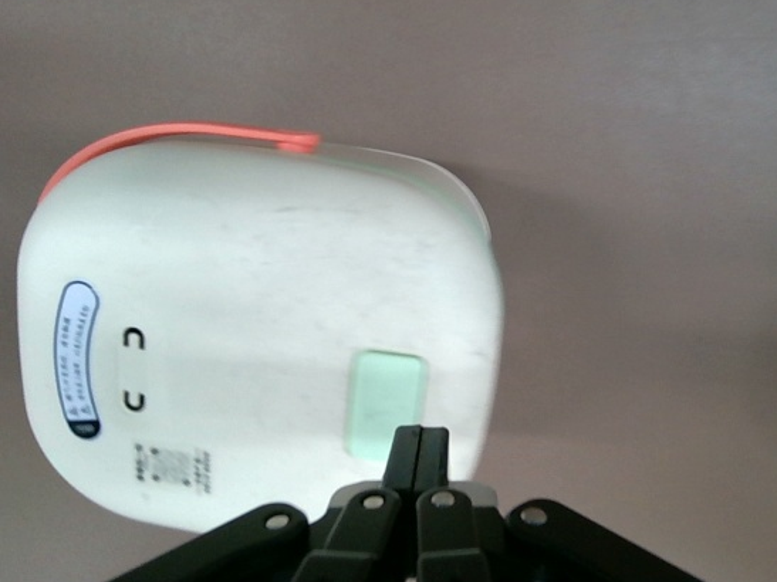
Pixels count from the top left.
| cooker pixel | [256, 325] |
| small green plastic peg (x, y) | Not in the image. |
